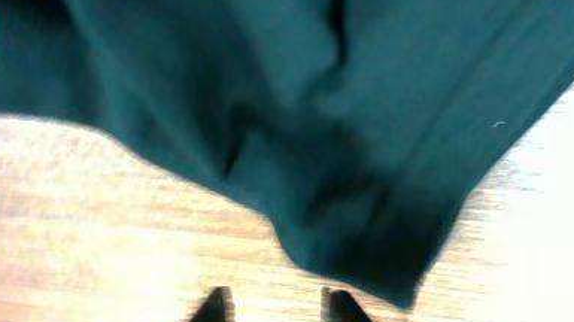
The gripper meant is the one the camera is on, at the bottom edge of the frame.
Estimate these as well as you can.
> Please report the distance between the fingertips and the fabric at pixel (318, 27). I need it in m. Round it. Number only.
0.07
